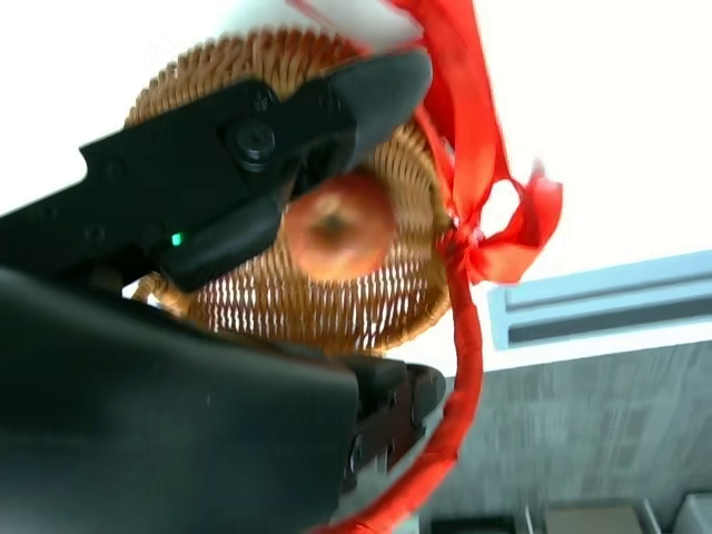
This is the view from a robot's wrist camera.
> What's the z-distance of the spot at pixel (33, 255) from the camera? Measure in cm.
About 6.2 centimeters.
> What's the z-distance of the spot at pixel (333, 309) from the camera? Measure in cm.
About 23.6 centimeters.
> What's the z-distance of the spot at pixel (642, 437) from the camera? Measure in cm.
About 159.7 centimeters.
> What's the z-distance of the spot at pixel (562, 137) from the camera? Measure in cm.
About 25.3 centimeters.
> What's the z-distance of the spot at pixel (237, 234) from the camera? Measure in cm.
About 7.7 centimeters.
